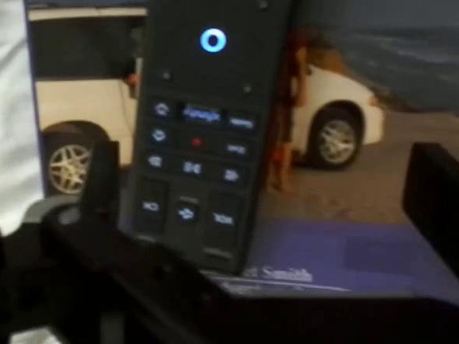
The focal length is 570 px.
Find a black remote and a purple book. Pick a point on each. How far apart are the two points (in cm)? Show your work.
Black remote: pixel (224, 5), depth: about 17.6 cm
Purple book: pixel (383, 257), depth: about 19.7 cm
Offset in the image plane: about 10.1 cm
Depth offset = 19.7 - 17.6 = 2.1 cm
Total distance = sqrt(offset in the image plane^2 + depth offset^2) = sqrt(10.1^2 + 2.1^2) = 10.3 cm
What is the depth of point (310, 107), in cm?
18.9
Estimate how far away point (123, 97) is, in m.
0.199
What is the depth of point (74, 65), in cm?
19.9
